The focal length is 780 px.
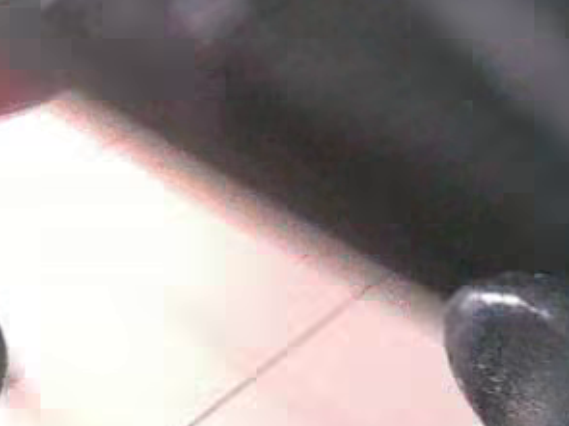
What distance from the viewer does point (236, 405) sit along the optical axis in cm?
90.8

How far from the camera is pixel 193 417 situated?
898 mm

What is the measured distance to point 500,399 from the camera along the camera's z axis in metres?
0.10

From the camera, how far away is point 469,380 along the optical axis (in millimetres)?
105

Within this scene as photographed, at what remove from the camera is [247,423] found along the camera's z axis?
0.89m

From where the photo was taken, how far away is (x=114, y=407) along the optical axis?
2.961 feet
